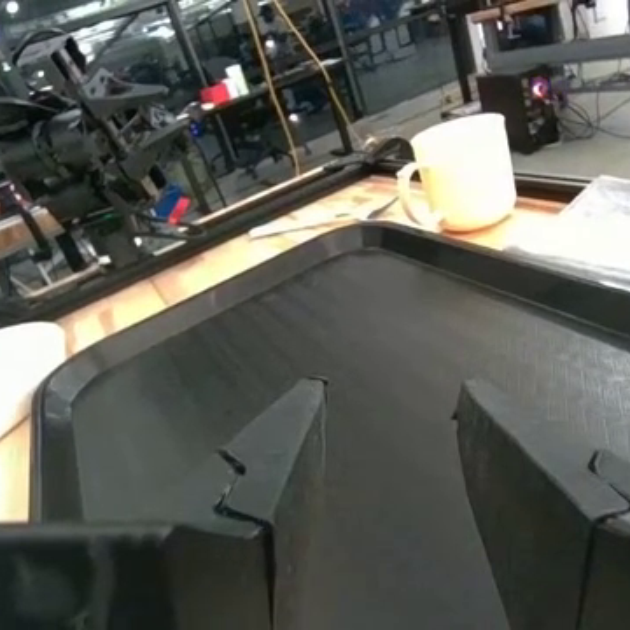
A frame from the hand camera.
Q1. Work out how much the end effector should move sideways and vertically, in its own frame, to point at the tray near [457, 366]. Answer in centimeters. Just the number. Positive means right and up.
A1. [+5.6, -10.0]

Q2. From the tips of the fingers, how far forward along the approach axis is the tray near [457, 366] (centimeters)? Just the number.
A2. 22.5

